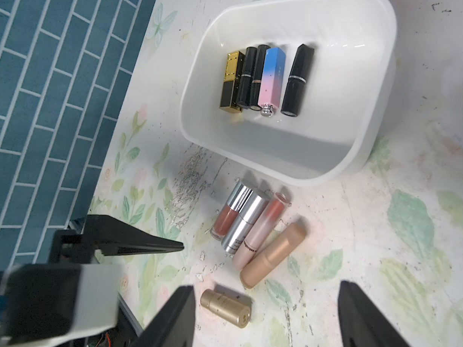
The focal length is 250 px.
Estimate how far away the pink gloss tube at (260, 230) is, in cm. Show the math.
Physical span: about 9.5 cm
Opposite edges: (235, 267), (284, 196)
Span in pixels = sqrt((284 - 235)^2 + (267 - 196)^2) = 86 px
Distance = focal length * physical span / span in pixels = 250 * 9.5 / 86 = 27.6 cm
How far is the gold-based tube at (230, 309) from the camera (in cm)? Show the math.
Physical span: about 6.5 cm
Opposite edges: (201, 295), (249, 319)
Span in pixels = sqrt((249 - 201)^2 + (319 - 295)^2) = 54 px
Distance = focal length * physical span / span in pixels = 250 * 6.5 / 54 = 30.1 cm
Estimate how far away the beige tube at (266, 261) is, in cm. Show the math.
Physical span: about 9.0 cm
Opposite edges: (242, 284), (302, 227)
Span in pixels = sqrt((302 - 242)^2 + (284 - 227)^2) = 83 px
Distance = focal length * physical span / span in pixels = 250 * 9.0 / 83 = 27.1 cm
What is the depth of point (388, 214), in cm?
22.5
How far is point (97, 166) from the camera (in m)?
0.678
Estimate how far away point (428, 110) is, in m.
0.223
